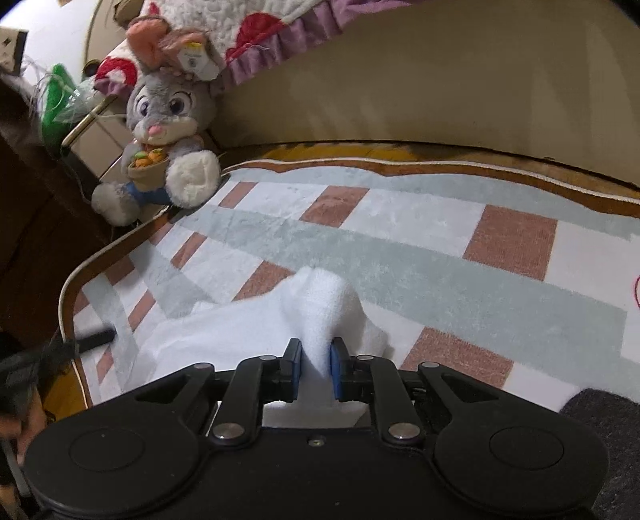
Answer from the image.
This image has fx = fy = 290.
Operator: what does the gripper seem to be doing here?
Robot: handling a white cloth
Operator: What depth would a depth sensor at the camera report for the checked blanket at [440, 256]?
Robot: 22.5cm
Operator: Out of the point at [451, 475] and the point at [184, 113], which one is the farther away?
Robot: the point at [184, 113]
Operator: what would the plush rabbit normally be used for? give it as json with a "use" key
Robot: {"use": "playing with or cuddling"}
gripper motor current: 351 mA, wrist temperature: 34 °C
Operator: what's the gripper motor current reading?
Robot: 351 mA
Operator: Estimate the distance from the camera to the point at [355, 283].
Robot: 25.3cm
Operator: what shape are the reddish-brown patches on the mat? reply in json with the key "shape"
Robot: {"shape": "rectangular"}
